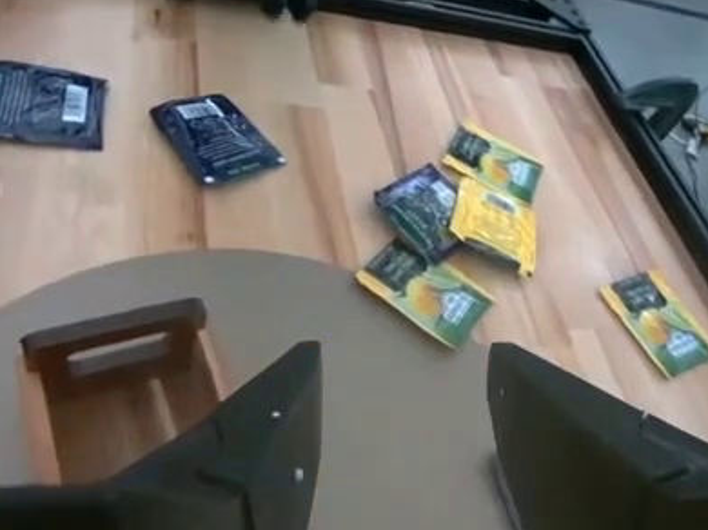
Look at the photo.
side shift to align with the dark sachet located at (31, 102): Left by 21.2 cm
fingertips to the dark sachet located at (31, 102) along approach axis: 27.7 cm
gripper-frame up/down to the dark sachet located at (31, 102): Up by 2.4 cm
